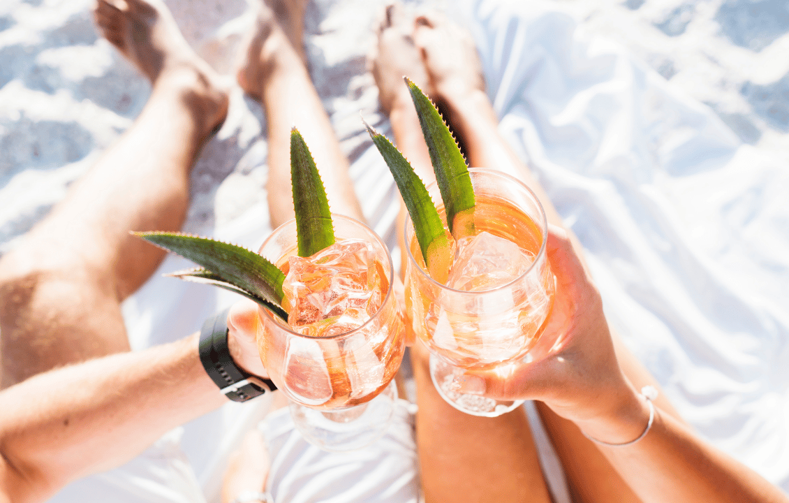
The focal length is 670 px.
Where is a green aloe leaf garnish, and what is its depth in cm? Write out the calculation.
Pixel: (418, 209)
Endpoints: (366, 122), (445, 280)
Size in the image = √((445 − 366)² + (280 − 122)²) = 177 px
True size ≈ 10.1 cm
Distance = focal length × true size ÷ size in the image = 670 × 10.1 ÷ 177 = 38.2 cm
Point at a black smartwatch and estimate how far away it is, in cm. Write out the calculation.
Pixel: (225, 363)
Endpoints: (202, 323), (249, 399)
Size in the image = √((249 − 202)² + (399 − 323)²) = 89 px
True size ≈ 7.1 cm
Distance = focal length × true size ÷ size in the image = 670 × 7.1 ÷ 89 = 53.4 cm
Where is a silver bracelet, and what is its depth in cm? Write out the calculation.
Pixel: (649, 398)
Endpoints: (607, 446), (656, 397)
Size in the image = √((656 − 607)² + (446 − 397)²) = 69 px
True size ≈ 5.6 cm
Distance = focal length × true size ÷ size in the image = 670 × 5.6 ÷ 69 = 54.4 cm
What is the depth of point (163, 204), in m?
0.74
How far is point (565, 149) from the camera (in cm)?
76.1
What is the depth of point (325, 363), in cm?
38.2
